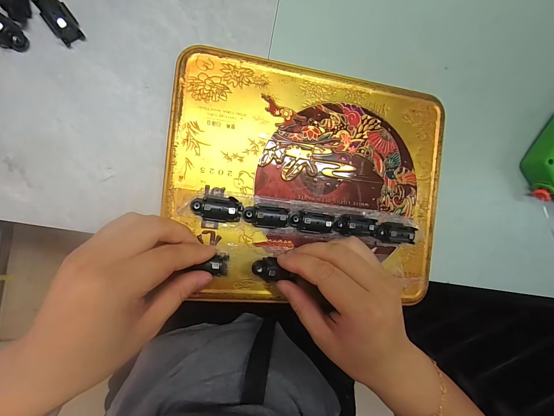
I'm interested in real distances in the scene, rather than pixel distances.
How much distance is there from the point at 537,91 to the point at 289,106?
12.21 inches

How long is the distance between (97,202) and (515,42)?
1.594 ft

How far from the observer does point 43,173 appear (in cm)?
19.7

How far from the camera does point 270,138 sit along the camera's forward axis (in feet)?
0.71

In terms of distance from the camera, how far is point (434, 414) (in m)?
0.21

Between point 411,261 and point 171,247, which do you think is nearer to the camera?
point 171,247

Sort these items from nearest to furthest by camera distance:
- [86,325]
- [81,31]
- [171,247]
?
1. [86,325]
2. [171,247]
3. [81,31]

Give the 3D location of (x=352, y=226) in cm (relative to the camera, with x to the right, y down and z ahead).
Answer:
(6.1, 1.5, 21.9)

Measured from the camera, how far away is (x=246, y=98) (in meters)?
0.21

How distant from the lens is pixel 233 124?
0.21 meters

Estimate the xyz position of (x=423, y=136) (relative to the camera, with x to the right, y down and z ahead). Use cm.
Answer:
(13.6, -6.6, 25.0)

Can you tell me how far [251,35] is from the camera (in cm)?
22.6

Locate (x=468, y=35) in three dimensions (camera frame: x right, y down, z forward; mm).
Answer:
(263, -236, 371)

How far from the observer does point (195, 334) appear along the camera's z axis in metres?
0.34

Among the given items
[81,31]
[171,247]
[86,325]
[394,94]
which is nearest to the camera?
[86,325]

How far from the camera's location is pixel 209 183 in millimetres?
208

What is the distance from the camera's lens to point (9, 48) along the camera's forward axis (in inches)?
7.47

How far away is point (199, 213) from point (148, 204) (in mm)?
44

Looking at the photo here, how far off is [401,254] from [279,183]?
0.13m

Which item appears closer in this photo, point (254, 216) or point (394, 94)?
point (254, 216)

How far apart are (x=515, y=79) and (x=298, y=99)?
0.972 ft

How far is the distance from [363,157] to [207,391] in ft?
0.97
